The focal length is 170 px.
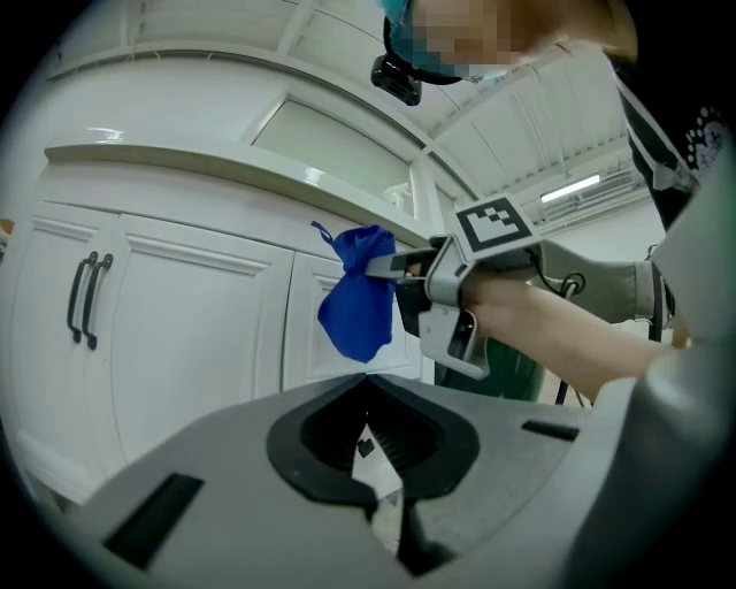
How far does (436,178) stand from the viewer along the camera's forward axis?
211.2 cm

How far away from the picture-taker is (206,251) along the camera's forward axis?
179mm

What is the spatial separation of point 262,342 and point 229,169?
25.9cm

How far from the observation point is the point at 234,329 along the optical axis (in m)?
0.189

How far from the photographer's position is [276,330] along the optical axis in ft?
0.711

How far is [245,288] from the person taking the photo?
0.677 ft

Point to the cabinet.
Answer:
(194, 310)

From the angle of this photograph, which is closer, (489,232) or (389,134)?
(489,232)

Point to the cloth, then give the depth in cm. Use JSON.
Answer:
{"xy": [359, 307], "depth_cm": 18.8}

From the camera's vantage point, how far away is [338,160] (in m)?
1.211

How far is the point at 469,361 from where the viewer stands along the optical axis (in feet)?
0.400

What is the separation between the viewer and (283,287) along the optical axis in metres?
0.233

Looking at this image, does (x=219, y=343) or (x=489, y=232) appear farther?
(x=219, y=343)

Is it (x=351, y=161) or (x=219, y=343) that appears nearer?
(x=219, y=343)

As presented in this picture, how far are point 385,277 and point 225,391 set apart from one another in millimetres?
246

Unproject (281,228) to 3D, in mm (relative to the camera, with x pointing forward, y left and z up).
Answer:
(246, 131, 97)

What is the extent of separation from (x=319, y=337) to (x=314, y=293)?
67 mm

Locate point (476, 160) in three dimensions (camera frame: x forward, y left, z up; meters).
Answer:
(1.966, -1.669, 1.958)

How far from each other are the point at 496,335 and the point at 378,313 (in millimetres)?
122
